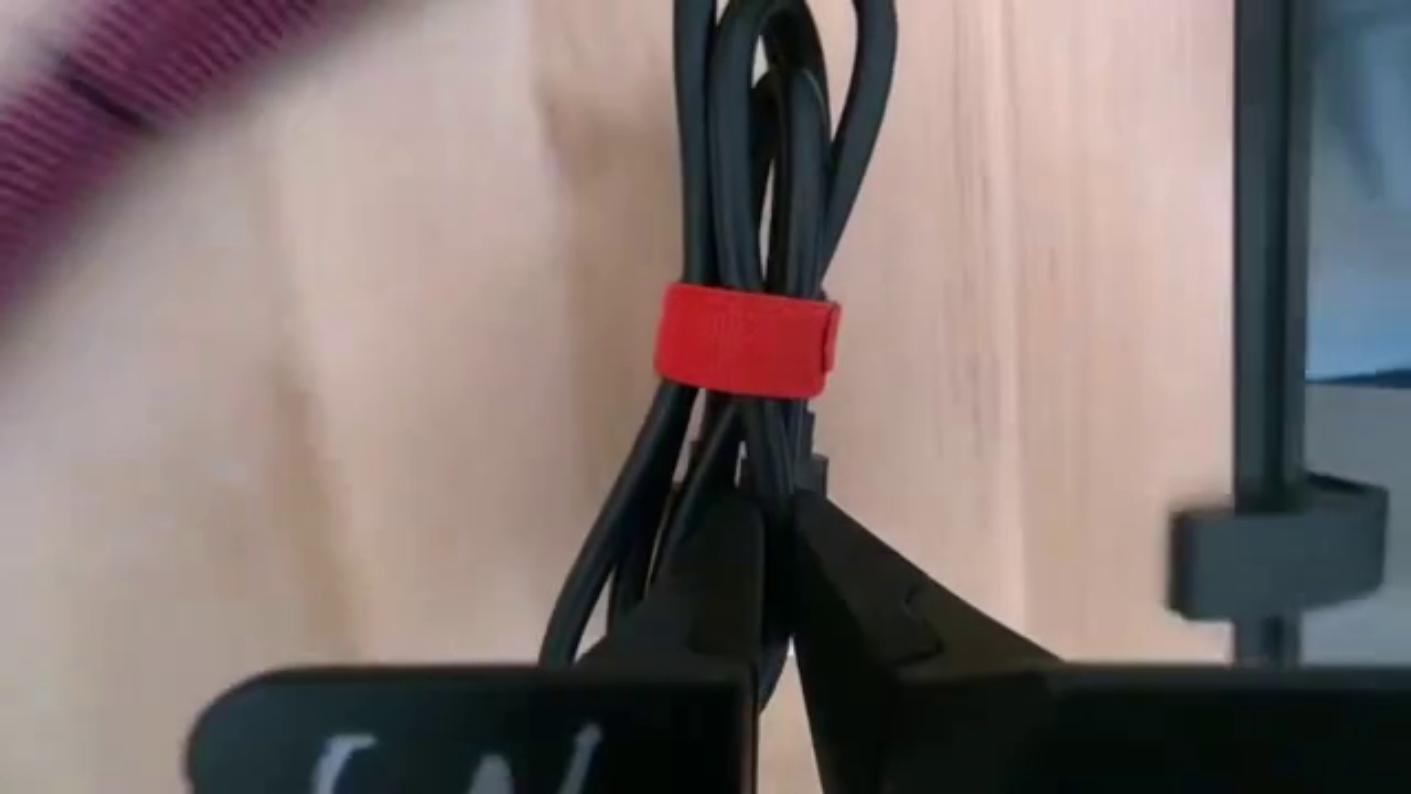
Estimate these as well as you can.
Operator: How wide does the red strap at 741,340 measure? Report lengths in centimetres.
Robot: 1.2 cm
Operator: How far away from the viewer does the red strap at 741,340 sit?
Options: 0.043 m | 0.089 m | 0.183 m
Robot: 0.089 m
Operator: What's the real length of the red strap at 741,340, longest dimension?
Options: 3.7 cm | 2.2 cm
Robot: 2.2 cm
